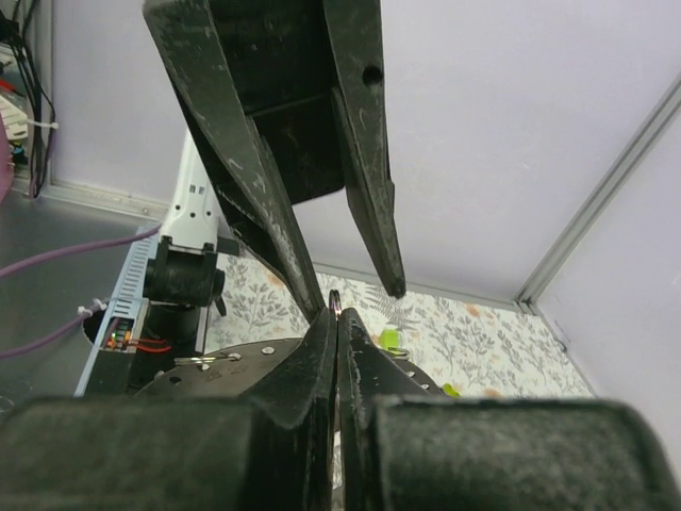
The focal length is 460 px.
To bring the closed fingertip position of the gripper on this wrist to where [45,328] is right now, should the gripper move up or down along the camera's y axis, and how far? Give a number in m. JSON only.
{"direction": "down", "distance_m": 0.068}

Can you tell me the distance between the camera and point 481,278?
1.058 metres

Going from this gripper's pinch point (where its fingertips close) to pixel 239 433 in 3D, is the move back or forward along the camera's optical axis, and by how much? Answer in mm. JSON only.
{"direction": "back", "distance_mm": 117}

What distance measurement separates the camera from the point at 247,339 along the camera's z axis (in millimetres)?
657

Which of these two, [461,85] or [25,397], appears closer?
[25,397]

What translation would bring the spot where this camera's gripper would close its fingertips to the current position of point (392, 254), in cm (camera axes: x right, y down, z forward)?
(1.9, -2.0, 1.5)

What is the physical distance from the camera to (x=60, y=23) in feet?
2.137

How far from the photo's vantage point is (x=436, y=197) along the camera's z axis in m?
0.912

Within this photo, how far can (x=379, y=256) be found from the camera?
16.7 centimetres

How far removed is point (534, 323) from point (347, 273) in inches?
16.67

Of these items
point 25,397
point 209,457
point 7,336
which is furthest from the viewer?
point 7,336

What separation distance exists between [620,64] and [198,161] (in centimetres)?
74.2

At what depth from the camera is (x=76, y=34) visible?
0.663 metres

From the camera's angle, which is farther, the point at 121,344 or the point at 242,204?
the point at 121,344

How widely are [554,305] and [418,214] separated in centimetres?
39.2

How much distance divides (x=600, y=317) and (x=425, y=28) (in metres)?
0.645

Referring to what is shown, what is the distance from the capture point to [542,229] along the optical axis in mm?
995

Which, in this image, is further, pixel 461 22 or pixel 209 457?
pixel 461 22

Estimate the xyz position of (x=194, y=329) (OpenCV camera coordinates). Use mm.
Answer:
(-189, 96, 592)

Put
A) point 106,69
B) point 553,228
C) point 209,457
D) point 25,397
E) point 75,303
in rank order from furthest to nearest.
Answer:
point 553,228, point 106,69, point 75,303, point 25,397, point 209,457

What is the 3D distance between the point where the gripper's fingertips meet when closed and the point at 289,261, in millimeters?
28

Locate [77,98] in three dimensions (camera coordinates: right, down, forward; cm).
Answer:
(-41.1, -24.5, 71.6)

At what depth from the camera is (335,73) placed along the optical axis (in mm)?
168

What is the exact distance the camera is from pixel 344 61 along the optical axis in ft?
0.544

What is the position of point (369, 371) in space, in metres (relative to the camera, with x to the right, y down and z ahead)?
(0.006, 0.023, 0.091)

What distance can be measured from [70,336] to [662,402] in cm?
90.6
